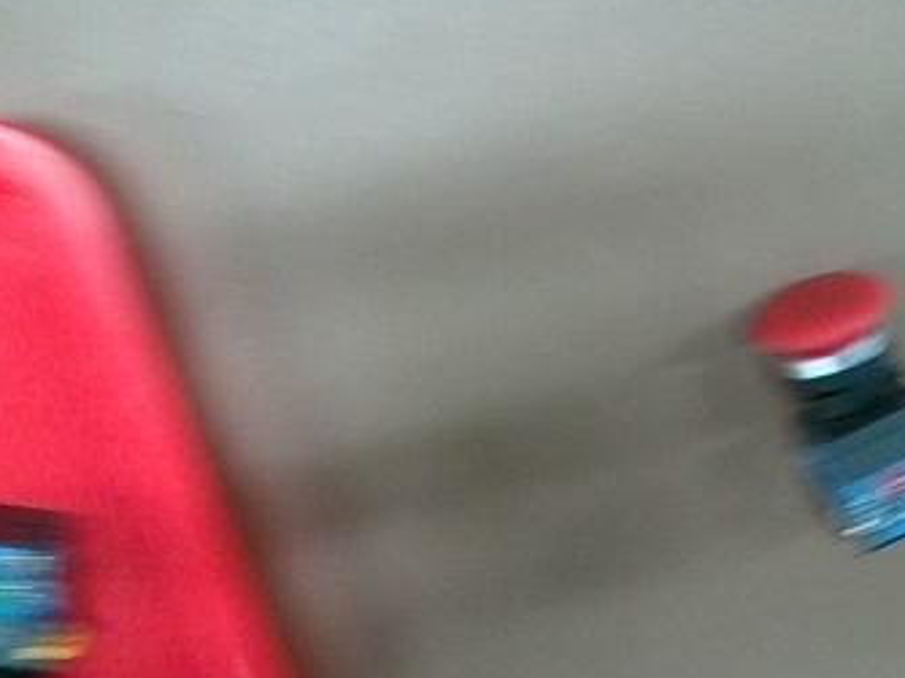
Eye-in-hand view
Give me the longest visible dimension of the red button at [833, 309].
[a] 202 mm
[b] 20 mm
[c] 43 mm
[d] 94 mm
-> c
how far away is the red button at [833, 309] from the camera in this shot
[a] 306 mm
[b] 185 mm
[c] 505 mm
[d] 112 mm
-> a
